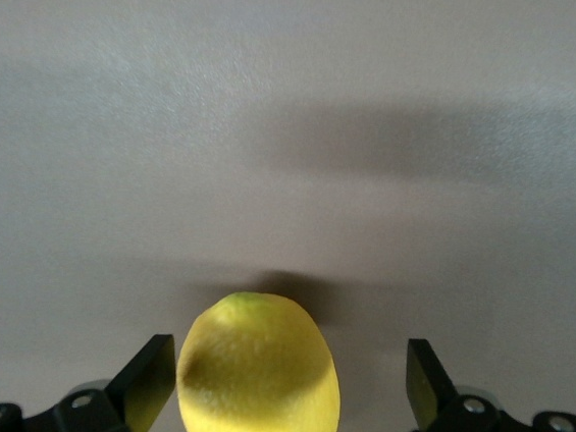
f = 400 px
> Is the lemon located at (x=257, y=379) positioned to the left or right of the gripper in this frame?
Left
